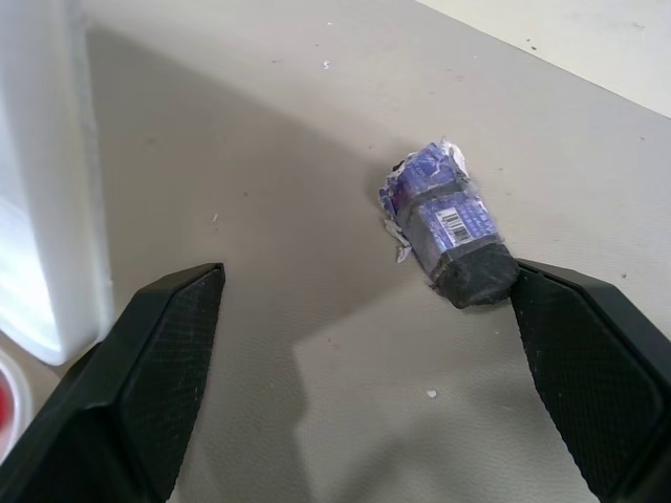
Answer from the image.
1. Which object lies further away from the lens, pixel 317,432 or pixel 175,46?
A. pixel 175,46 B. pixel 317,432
A
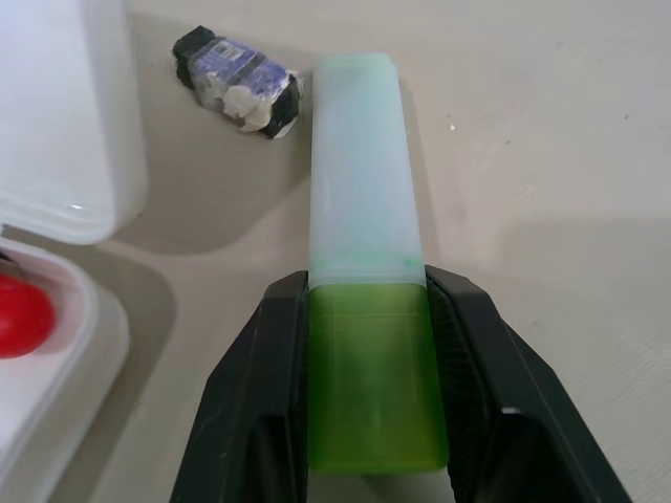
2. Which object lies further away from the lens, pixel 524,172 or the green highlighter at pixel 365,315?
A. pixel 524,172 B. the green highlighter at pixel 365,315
A
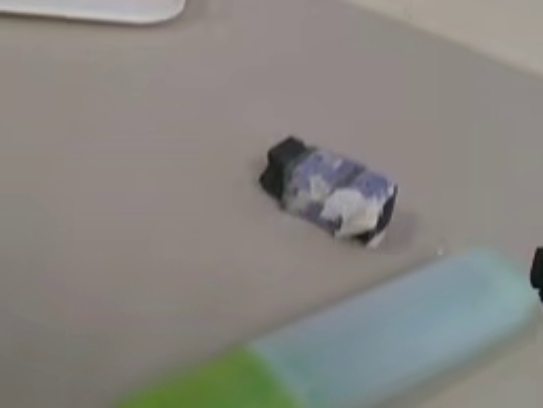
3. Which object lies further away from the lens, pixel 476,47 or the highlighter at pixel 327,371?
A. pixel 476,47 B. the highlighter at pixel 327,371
A
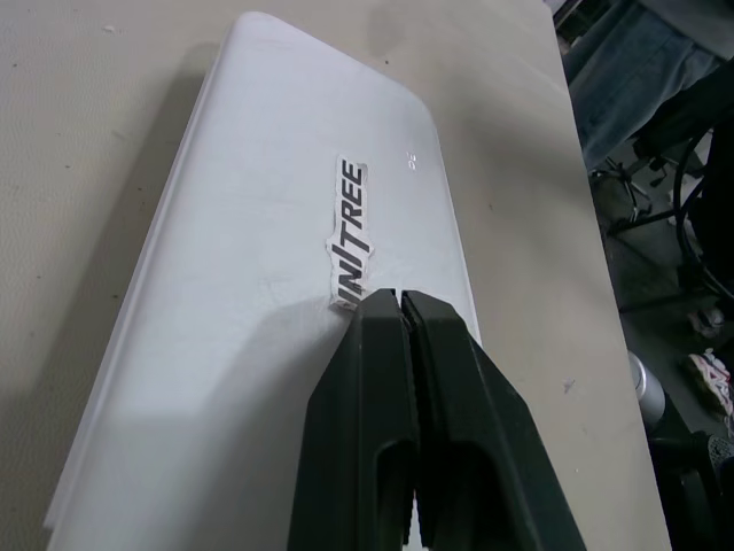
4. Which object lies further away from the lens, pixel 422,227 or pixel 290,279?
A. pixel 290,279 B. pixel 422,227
B
